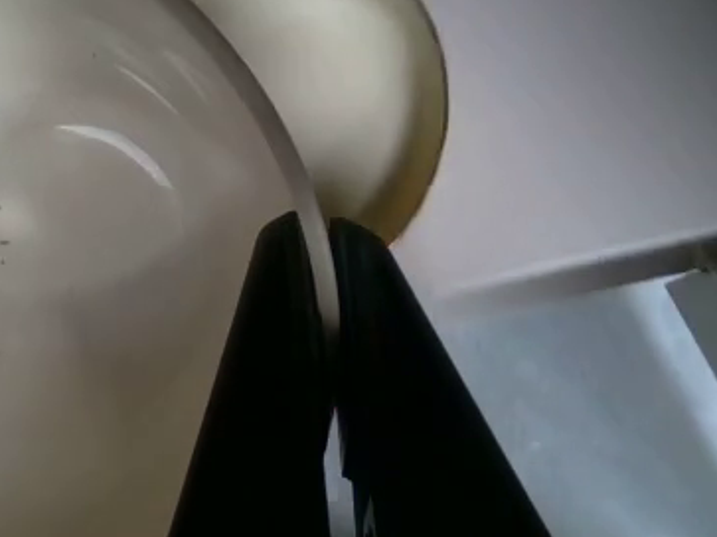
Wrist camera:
I need to know which of point [700, 314] and point [682, 48] is farther from the camera.
(A) point [682, 48]
(B) point [700, 314]
Answer:
(B)
quick check: point [599, 237] or point [38, 338] closer to cam?
(A) point [599, 237]
(B) point [38, 338]
Answer:
(B)
I'd like the distance from the camera to point [445, 212].
(A) 6.3 inches
(B) 9.6 inches
(C) 4.1 inches
Answer:
(B)
Give the depth of point [670, 520] relative to the camera.
(A) 13.2 inches
(B) 21.6 inches
Answer:
(B)
how far is point [445, 212] from point [599, 237] in real life
(A) 1.0 inches
(B) 0.5 inches
(C) 0.3 inches
(D) 2.1 inches
Answer:
(D)
Give me the range from the camera to point [712, 125].
(A) 9.0 inches
(B) 4.1 inches
(C) 13.4 inches
(D) 6.1 inches
Answer:
(A)
